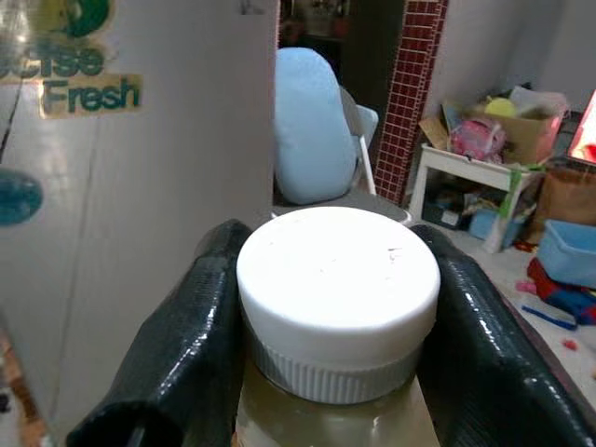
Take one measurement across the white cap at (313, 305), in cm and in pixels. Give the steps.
Actual span ≈ 3.2 cm
Edge pixels: (243, 305), (435, 305)
Apparent span = 435 − 243 = 192 px
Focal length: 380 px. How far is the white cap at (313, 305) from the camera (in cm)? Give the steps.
Depth = focal length × actual span / apparent span = 380 × 3.2 / 192 = 6.3 cm
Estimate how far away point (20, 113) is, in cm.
39.9
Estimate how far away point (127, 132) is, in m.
0.48
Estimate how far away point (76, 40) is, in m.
0.41
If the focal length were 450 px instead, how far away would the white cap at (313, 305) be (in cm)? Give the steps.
Depth = focal length × actual span / apparent span = 450 × 3.2 / 192 = 7.5 cm
